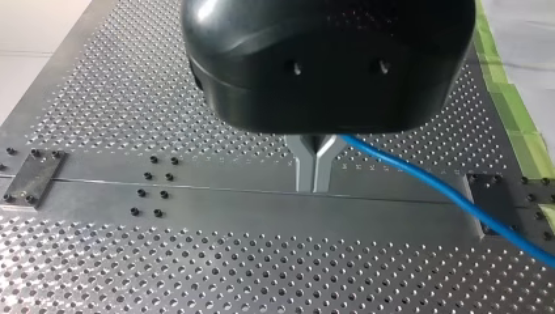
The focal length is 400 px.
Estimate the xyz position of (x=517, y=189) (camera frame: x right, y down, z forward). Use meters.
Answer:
(0.325, 0.027, 0.552)

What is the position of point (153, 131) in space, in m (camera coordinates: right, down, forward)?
(-0.198, -0.058, 0.615)

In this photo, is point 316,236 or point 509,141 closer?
point 316,236

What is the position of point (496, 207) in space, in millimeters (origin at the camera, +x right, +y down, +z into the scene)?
(284, 50, 529)

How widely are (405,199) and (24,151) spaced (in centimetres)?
55.1

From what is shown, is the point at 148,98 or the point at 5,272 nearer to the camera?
the point at 5,272

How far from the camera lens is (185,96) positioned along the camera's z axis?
2.194 feet

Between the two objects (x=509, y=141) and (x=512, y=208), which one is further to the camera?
(x=509, y=141)

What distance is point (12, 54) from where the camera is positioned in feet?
5.238

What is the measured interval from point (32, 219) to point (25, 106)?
235 mm

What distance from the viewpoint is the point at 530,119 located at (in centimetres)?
64.3

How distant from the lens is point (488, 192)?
1.781ft

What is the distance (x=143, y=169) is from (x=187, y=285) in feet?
0.636

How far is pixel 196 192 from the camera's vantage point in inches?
21.31

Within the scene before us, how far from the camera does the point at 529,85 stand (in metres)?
0.703

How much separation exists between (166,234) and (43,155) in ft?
0.780

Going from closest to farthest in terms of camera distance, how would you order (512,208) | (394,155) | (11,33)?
1. (512,208)
2. (394,155)
3. (11,33)

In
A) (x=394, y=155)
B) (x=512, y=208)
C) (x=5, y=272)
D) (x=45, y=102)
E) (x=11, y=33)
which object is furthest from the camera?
(x=11, y=33)

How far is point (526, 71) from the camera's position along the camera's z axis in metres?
0.733

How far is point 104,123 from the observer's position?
2.050ft

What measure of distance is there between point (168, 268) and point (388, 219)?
0.924 feet

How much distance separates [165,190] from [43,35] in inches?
60.36

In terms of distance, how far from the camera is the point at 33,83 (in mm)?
685
